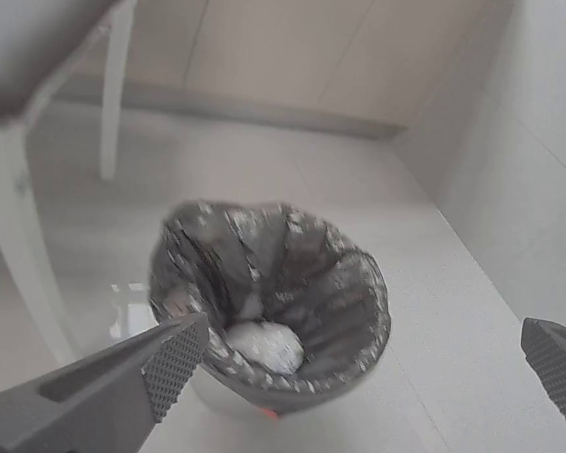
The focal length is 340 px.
A string stretched from the surface at (442, 319) to the surface at (439, 58) would measure 0.764 m.
Of the surface at (439, 58) and the surface at (442, 319), the camera is farther from the surface at (439, 58).
Measured from the camera, the farther of the surface at (502, 3) and the surface at (278, 428) is the surface at (502, 3).
From where the picture was taken, the surface at (502, 34) is about 0.744 m away.
Between the surface at (75, 310) and the surface at (526, 382), the greater distance from the camera belongs to the surface at (526, 382).
The distance from the surface at (75, 310) to the surface at (502, 34) is 1.206 m.
A straight line from the surface at (502, 3) to the surface at (526, 382) would be 1.079 m long.
